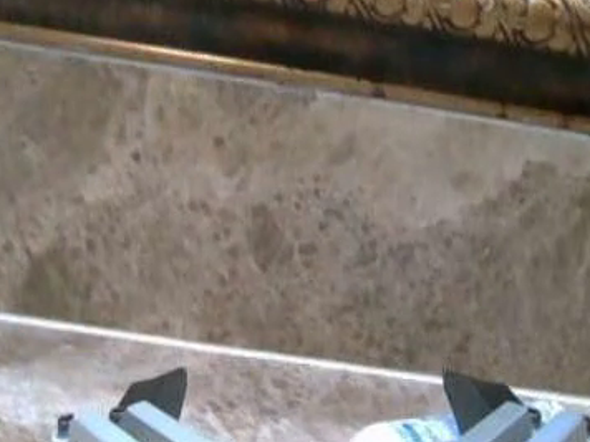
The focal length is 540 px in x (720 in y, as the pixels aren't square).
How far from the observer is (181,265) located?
315 mm

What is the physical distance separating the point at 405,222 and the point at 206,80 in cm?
12.6

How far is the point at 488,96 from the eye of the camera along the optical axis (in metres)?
0.29

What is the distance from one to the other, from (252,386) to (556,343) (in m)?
0.18

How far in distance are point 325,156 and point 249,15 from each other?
70 mm

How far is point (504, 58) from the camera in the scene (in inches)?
11.04

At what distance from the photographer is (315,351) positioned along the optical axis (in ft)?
1.08

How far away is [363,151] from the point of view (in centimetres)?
29.8

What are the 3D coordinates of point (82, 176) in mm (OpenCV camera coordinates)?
(-121, -19, 302)

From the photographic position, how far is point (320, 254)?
0.31 meters

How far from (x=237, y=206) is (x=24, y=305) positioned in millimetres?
138

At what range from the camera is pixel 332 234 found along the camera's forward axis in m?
0.31

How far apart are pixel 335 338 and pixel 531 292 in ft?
0.38

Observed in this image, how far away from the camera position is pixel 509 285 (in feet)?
1.04

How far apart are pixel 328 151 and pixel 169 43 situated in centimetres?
9.6

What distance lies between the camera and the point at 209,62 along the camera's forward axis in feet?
0.94

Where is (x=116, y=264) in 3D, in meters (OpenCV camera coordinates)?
(-0.105, 0.019, 0.315)

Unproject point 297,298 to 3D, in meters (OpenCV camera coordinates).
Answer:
(0.001, 0.034, 0.320)
